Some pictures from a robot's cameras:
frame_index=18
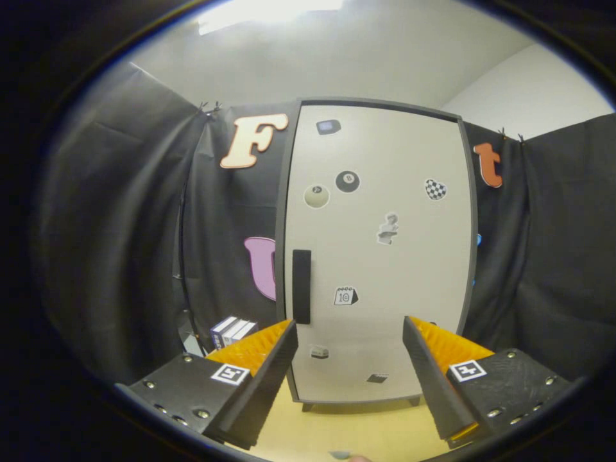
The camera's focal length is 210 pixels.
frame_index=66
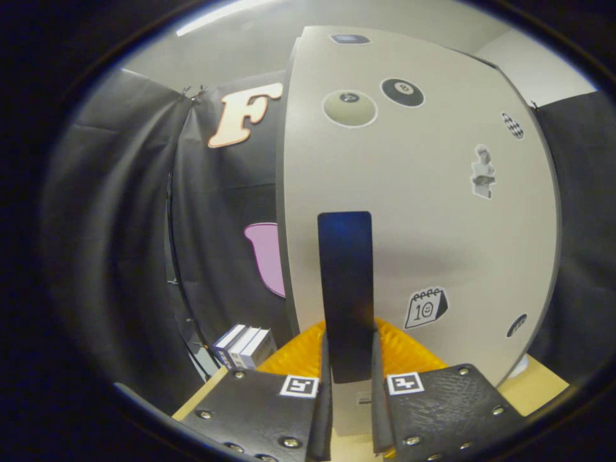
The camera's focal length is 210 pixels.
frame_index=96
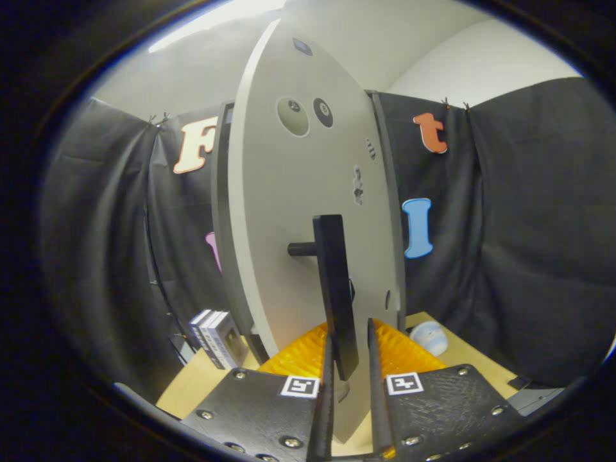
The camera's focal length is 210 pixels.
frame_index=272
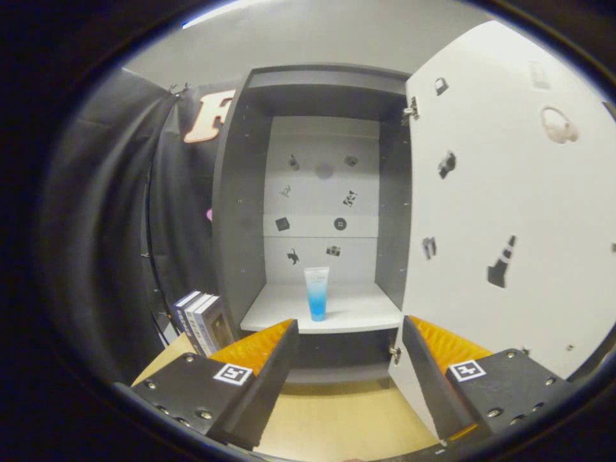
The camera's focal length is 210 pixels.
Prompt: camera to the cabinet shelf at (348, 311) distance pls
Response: 0.455 meters.

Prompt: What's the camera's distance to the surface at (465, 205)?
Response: 0.209 meters.

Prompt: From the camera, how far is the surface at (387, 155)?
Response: 0.531 meters.

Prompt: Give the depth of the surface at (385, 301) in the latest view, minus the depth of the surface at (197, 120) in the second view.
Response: -0.207 meters.

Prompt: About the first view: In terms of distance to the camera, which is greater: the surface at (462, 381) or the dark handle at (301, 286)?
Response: The dark handle at (301, 286).

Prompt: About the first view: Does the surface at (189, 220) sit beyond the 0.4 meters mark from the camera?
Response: Yes.

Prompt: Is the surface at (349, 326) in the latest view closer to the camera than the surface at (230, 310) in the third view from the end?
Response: Yes.

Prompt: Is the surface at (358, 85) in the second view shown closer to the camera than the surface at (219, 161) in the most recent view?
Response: Yes.

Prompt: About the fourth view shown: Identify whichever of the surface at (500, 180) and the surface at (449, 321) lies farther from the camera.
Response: The surface at (449, 321).

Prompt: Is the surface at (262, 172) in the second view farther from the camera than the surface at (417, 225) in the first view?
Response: Yes.

